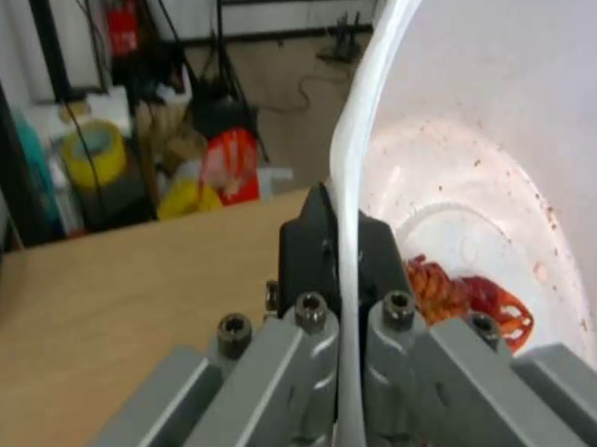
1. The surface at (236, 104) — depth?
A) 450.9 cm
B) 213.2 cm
B) 213.2 cm
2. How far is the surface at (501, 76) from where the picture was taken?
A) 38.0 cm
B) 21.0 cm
B) 21.0 cm
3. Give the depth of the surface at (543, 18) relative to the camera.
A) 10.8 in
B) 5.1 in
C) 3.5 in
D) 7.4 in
D) 7.4 in
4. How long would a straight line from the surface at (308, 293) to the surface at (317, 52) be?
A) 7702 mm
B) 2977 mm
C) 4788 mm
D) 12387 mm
B) 2977 mm
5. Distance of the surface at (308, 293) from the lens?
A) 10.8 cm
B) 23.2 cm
A) 10.8 cm
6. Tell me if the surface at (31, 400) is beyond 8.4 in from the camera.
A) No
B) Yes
B) Yes
